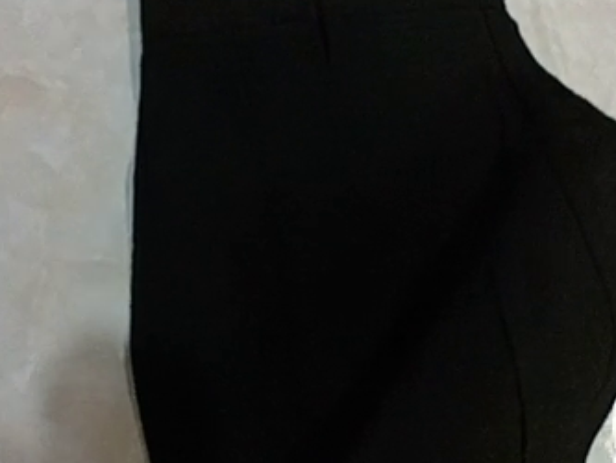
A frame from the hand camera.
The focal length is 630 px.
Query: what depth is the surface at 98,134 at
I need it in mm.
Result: 156mm
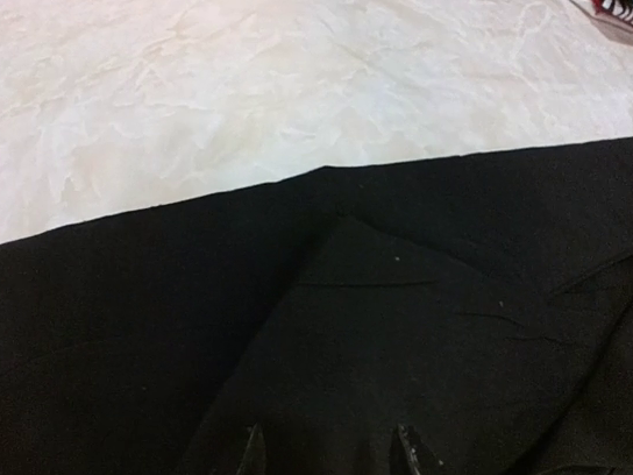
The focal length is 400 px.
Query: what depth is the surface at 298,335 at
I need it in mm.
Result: 138mm
